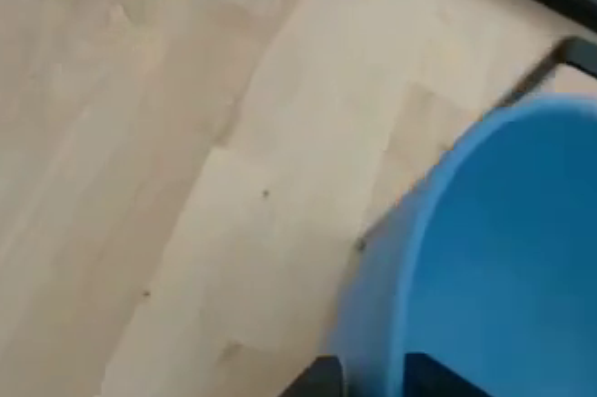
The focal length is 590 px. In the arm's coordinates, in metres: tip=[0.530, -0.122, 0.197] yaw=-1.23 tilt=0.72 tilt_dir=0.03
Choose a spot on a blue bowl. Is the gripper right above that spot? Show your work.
Blue bowl: pixel (556, 272)
Where the gripper would land: (367, 377)
Gap right in the picture ~ 0.083 m
Gap up in the picture ~ 0.044 m
Picture right, in the arm's axes = (cos(yaw), sin(yaw)) = (cos(-1.23), sin(-1.23)) = (0.334, -0.942)
Picture up, in the arm's axes = (-sin(yaw), cos(yaw)) = (0.942, 0.334)
Move = gap right * picture right + gap up * picture up = 0.083 * (0.334, -0.942) + 0.044 * (0.942, 0.334) = (0.069, -0.063) m
Target = tip + move = (0.530, -0.122) + (0.069, -0.063) = (0.599, -0.185) m
Distance to move = sqrt(0.069**2 + (-0.063)**2) = 0.093 m
Lined up (within 0.02 m)? 0.093 >= 0.02, so no
